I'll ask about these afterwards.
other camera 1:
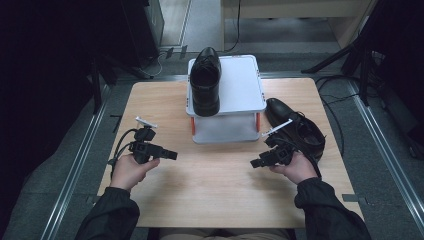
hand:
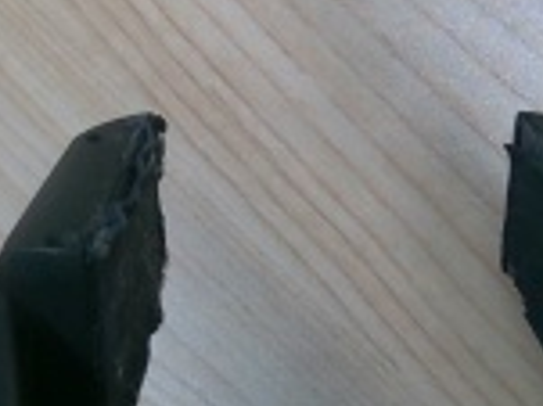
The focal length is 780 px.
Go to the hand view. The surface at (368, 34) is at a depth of 14 cm.
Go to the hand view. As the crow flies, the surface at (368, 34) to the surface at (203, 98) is 3 cm.
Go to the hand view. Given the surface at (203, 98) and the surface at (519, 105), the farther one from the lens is the surface at (203, 98).
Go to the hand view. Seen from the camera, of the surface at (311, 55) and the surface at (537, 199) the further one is the surface at (311, 55).
